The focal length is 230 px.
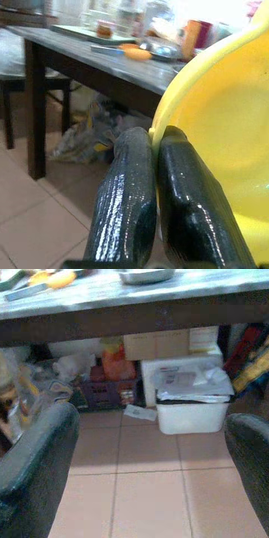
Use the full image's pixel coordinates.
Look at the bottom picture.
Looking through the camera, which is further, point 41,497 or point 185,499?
point 185,499

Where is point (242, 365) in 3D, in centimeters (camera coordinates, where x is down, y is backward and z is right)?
(-16.8, -99.9, 47.9)

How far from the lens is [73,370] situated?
46.52 inches

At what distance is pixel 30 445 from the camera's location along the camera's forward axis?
0.222ft

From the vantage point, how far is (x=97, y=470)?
99.3 centimetres

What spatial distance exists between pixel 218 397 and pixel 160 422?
0.947 ft

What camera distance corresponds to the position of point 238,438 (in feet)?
0.299

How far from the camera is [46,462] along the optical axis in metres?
0.068

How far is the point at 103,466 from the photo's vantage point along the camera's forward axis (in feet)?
3.295

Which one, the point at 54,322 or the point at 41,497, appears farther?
the point at 54,322

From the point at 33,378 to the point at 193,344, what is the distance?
2.499 ft

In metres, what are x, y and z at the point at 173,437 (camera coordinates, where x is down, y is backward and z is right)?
(0.161, -1.079, 0.185)

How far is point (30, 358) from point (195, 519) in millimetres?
1092

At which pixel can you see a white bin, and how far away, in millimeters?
(193, 416), 988 millimeters

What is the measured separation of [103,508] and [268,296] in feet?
2.761

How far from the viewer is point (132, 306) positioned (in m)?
0.506

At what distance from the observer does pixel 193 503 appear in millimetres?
837

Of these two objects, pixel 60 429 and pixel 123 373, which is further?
pixel 123 373
